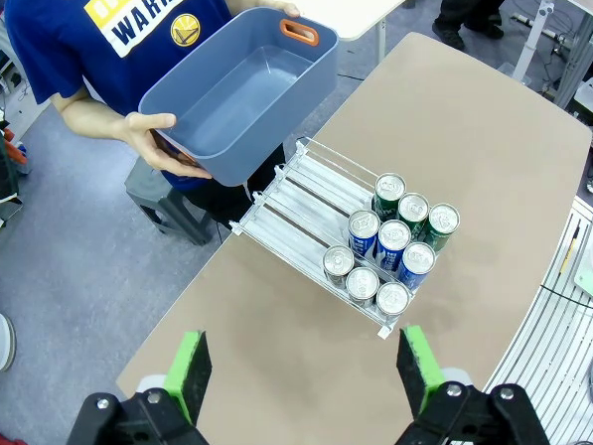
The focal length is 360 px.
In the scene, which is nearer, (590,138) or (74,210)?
(590,138)

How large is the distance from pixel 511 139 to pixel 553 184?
0.486 feet

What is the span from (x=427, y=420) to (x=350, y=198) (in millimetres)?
658

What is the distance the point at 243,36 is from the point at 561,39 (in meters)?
2.67

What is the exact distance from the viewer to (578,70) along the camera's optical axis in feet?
3.98

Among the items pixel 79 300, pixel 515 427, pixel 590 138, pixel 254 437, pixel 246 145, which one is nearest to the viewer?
pixel 515 427

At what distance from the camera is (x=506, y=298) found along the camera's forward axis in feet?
1.99

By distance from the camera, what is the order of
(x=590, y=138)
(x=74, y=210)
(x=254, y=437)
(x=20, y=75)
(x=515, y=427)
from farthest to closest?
(x=20, y=75) → (x=74, y=210) → (x=590, y=138) → (x=254, y=437) → (x=515, y=427)

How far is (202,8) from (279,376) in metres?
0.69

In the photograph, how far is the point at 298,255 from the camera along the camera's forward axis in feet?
2.31

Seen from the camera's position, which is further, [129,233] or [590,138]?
[129,233]

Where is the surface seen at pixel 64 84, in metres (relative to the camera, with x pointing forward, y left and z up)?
(0.511, 0.416, 0.245)

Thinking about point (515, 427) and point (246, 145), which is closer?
point (515, 427)

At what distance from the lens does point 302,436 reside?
22.80 inches

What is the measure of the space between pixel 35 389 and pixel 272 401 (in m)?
1.85

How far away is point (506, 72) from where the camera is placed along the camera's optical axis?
1.78m

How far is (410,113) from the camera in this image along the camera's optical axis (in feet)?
2.59

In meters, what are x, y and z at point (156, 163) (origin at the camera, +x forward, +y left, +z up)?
(0.487, 0.203, 0.086)

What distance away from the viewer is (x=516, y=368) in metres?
0.66

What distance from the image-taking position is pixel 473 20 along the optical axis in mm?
1939

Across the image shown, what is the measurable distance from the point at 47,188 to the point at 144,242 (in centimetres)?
104.7

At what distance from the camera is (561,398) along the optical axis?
1.992 feet

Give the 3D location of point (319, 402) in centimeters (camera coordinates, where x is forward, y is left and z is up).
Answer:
(60.0, -4.1, -33.1)
